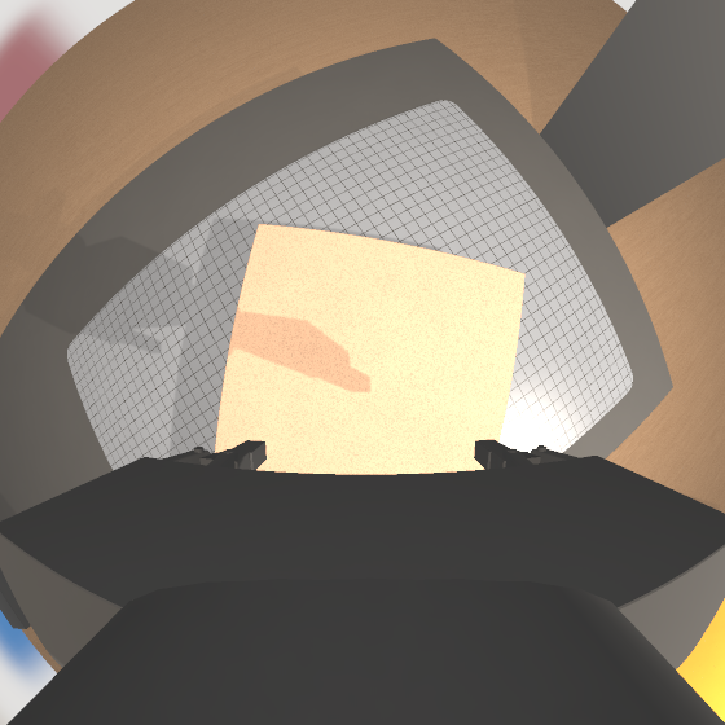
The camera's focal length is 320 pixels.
Which is closer to where the photo was taken from, the point at (216, 87) or the point at (262, 247)? Answer in a sentence.
Between the point at (216, 87) and the point at (262, 247), the one more in the foreground is the point at (262, 247).
What distance is the box at (368, 355) from the camera at? Round it. Answer in a sentence.
The box at (368, 355) is at a depth of 0.22 meters.
Give the depth of the point at (293, 403) relative to the camera. Round it. Answer in a sentence.
The point at (293, 403) sits 0.22 meters from the camera.
How far into the scene is the point at (330, 452), counting from the camera? Round it. Answer in a sentence.
The point at (330, 452) appears at a camera distance of 0.22 meters.
Is the point at (412, 5) more remote from the camera than the point at (163, 361)? Return a boolean.
True
Estimate the camera's range to the point at (446, 161). Round it. Answer in a sentence.
The distance from the camera to the point at (446, 161) is 0.30 meters.
Distance of the point at (163, 361) relative to the point at (262, 247)? Round it. Answer in a sentence.
The 3D distance between the point at (262, 247) and the point at (163, 361) comes to 0.18 meters.
How far is it from the point at (216, 87) over to the box at (368, 355)? Round it. Answer in a sentence.
distance from the point at (216, 87) to the box at (368, 355) is roughly 1.72 meters
